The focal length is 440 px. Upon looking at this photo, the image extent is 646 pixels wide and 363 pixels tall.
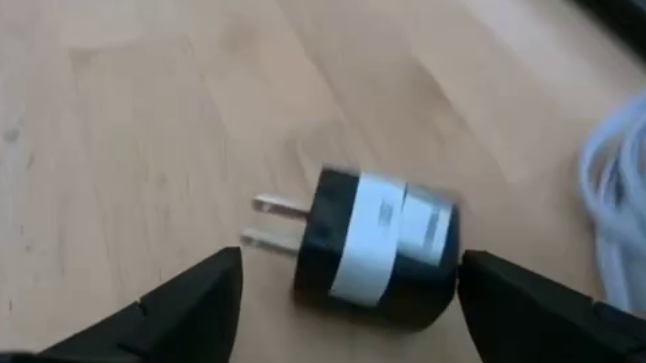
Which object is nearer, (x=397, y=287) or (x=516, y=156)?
(x=397, y=287)

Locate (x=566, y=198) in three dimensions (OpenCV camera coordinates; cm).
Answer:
(8.4, 0.6, 15.3)

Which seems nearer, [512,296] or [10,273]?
[512,296]

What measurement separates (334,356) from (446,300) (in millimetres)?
33

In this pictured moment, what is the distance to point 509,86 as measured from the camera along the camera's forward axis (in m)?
0.18

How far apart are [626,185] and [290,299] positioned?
0.371 feet

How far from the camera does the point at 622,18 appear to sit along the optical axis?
0.22 metres

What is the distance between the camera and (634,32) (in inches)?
8.50

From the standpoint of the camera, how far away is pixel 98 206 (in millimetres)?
128

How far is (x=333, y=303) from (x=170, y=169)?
0.220 feet

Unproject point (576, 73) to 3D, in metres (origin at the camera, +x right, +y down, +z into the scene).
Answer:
(0.111, -0.048, 0.194)

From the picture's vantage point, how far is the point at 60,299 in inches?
4.38

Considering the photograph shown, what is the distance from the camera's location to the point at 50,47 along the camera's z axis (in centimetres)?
16.3

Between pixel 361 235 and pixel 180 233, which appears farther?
pixel 180 233

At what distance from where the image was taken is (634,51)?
0.21 meters

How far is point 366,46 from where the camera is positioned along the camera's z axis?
18.7cm

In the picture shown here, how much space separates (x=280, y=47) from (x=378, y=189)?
0.10 meters
